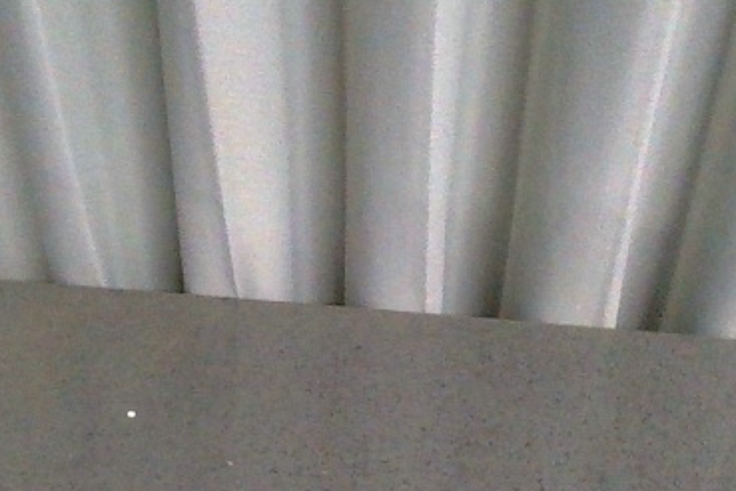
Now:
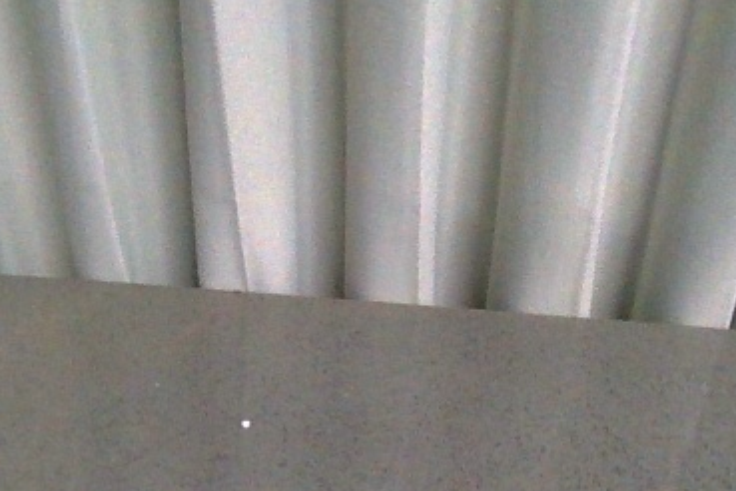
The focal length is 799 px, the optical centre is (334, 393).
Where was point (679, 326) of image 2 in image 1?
[717, 338]
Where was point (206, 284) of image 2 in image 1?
[192, 289]
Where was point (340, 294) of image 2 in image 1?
[339, 301]
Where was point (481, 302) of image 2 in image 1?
[495, 311]
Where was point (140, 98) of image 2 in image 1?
[115, 89]
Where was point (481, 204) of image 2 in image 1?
[497, 205]
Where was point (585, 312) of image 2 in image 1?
[611, 323]
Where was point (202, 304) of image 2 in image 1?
[187, 310]
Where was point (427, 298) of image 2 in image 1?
[436, 306]
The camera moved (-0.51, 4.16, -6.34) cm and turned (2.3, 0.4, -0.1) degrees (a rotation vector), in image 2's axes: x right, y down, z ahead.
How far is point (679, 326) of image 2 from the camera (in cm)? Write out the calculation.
Match in image 1: (717, 338)
Lens distortion: small
Corrected for the turn = (717, 338) rotated by (-2.3, -0.4, 0.1) degrees = (709, 371)
Shift in y = 371 - 326 = 45 px
Pixels from centre = 371 - 393 = -22 px
Depth = (focal length * move down - pixels from centre * move ahead) / shift = (799 * 4.16 - (-22) * (-6.34)) / 45 = (3323.84 - 139.48) / 45 = 3184.36 / 45 = 70.8 cm
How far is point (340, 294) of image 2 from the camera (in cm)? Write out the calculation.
Match in image 1: (339, 301)
Lens distortion: small
Corrected for the turn = (339, 301) rotated by (-2.3, -0.4, 0.1) degrees = (334, 333)
Shift in y = 333 - 294 = 39 px
Pixels from centre = 333 - 393 = -60 px
Depth = (focal length * move down - pixels from centre * move ahead) / shift = (799 * 4.16 - (-60) * (-6.34)) / 39 = (3323.84 - 380.4) / 39 = 2943.44 / 39 = 75.5 cm
